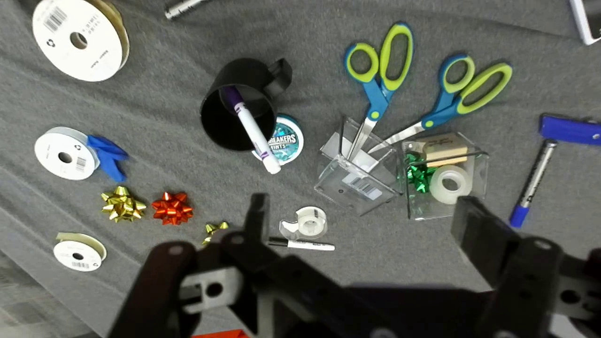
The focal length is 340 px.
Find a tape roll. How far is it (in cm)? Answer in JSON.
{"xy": [451, 172], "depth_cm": 46.0}
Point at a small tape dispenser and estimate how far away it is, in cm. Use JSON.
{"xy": [310, 226], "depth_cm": 58.9}
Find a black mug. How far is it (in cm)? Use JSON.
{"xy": [261, 81], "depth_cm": 39.9}
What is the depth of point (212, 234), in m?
0.62
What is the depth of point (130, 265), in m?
0.68
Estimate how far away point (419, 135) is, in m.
0.49
